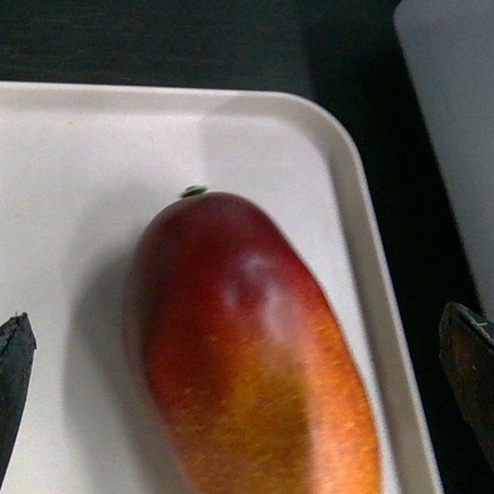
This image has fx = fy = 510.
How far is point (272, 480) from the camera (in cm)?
12.3
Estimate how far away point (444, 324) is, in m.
0.099
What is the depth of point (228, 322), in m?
0.128
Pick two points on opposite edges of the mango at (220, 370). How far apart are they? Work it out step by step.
Physical span ≈ 5.5 cm
Opposite edges: (151, 398), (338, 324)
Span in pixels = √((338 - 151)² + (398 - 324)²) = 201 px
